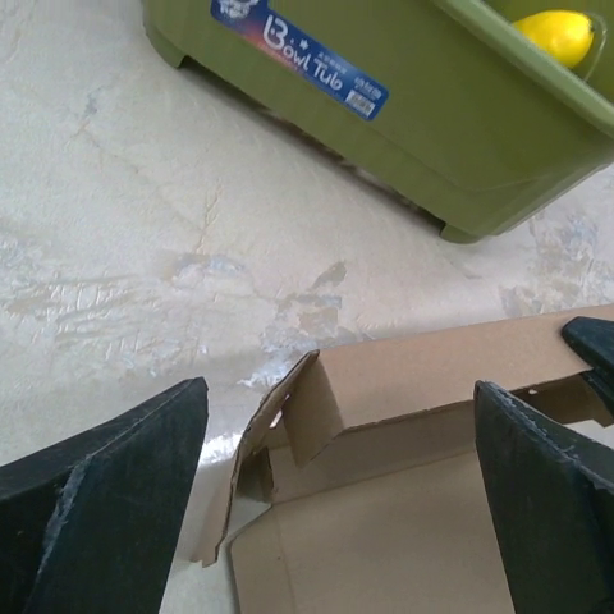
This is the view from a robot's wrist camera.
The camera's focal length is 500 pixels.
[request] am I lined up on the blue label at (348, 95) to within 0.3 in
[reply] No
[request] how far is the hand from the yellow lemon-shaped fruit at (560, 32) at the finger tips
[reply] It's 16.4 in.
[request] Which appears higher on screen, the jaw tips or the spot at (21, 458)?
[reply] In the photo, the jaw tips appear higher than the spot at (21, 458).
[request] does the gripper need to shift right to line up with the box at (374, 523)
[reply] Yes
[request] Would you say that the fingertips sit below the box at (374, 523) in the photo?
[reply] No.
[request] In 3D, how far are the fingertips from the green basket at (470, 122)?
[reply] Something like 9.0 in.
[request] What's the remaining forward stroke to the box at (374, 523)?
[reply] Approximately 0.7 in.
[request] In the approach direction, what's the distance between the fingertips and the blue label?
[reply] The blue label is 9.4 in ahead.
